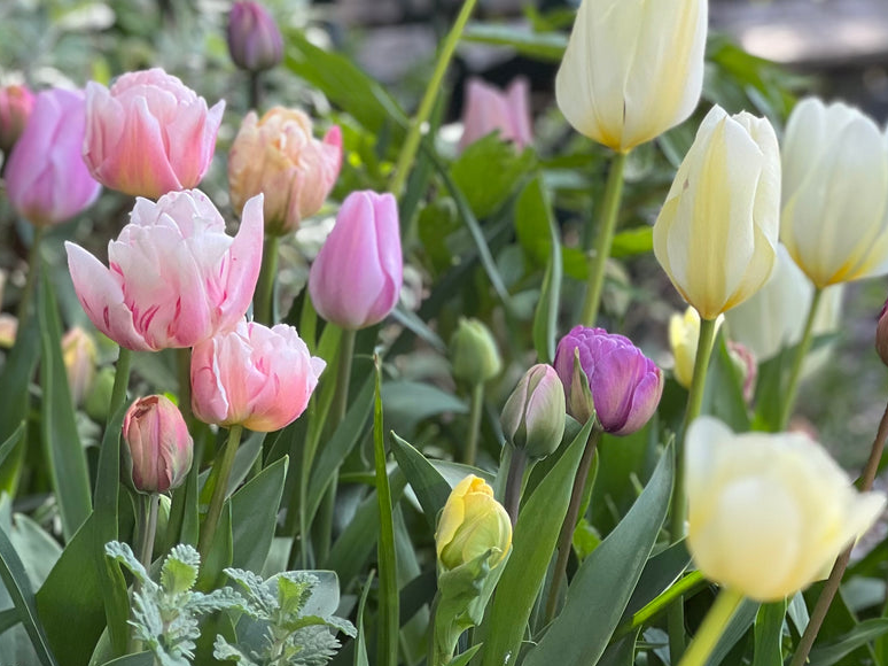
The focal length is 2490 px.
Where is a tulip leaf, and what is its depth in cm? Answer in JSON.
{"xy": [589, 612], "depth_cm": 78.2}
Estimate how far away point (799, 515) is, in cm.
58.8
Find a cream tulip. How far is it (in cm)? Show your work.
Location: (722, 214)
Edges: (702, 317), (742, 113)
Apparent size = √((742 − 702)² + (317 − 113)²) = 208 px
True size ≈ 6.5 cm
Depth = focal length × true size / apparent size = 2490 × 6.5 / 208 = 77.8 cm
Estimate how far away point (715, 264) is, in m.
0.785
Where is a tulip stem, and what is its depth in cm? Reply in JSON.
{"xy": [846, 556], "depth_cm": 83.9}
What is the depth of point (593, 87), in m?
0.846
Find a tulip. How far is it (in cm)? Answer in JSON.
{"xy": [637, 48], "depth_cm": 83.9}
